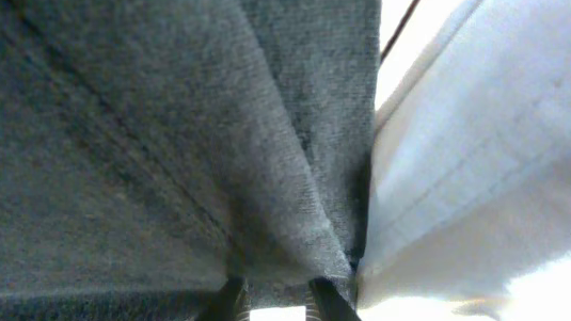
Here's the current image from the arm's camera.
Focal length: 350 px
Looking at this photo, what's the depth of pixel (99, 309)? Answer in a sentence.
Pixel (99, 309) sits 9.2 centimeters from the camera.
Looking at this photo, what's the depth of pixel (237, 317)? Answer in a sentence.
Pixel (237, 317) sits 7.7 centimeters from the camera.
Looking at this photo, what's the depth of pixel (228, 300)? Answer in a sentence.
Pixel (228, 300) sits 7.6 centimeters from the camera.
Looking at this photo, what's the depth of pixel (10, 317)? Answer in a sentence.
Pixel (10, 317) sits 8.6 centimeters from the camera.
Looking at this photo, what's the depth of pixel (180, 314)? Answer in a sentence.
Pixel (180, 314) sits 9.8 centimeters from the camera.
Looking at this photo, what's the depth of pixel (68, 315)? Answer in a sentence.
Pixel (68, 315) sits 9.0 centimeters from the camera.
